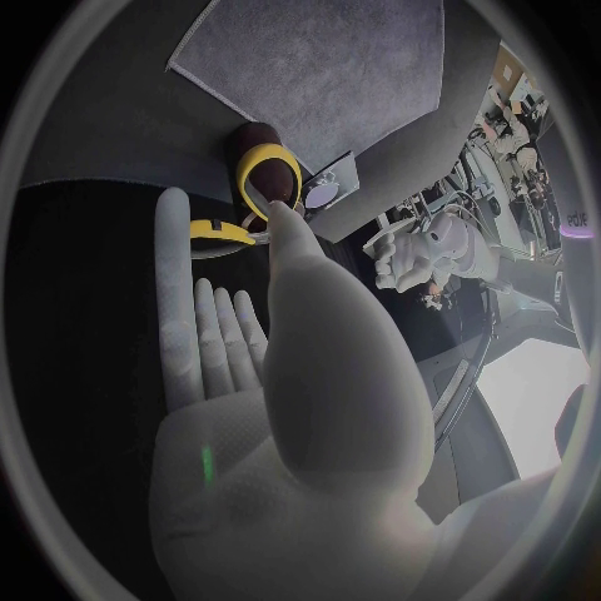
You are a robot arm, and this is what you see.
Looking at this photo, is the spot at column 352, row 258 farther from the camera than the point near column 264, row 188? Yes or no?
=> yes
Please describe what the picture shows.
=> The picture shows a wide-angle view from a robot's wrist, with a pale robotic hand in the foreground, yellow looped items and a grey cloth-like sheet beyond it, and a second robotic hand and a cluttered room to the right.
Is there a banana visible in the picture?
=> No, there is no banana visible in the picture.
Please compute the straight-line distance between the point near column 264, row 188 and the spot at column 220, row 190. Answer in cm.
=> 13.3 centimetres
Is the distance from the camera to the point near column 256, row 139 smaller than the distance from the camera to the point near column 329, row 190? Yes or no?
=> yes
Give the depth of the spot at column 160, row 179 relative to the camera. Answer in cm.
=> 15.7 centimetres
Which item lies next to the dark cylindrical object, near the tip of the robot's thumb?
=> A yellow ring-shaped item
